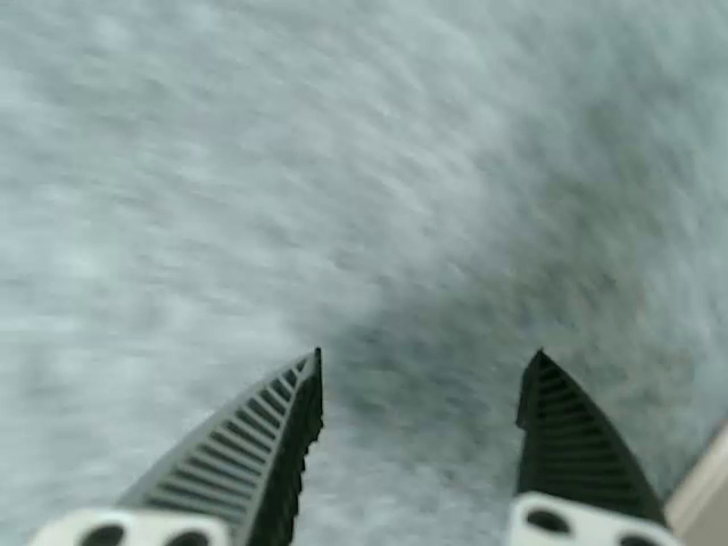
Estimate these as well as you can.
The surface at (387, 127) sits 112 mm from the camera.
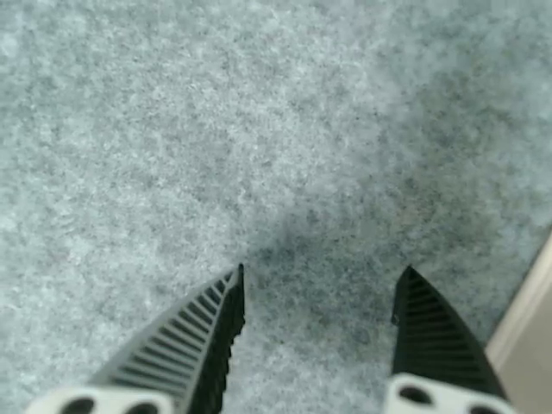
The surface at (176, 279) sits 148 mm from the camera.
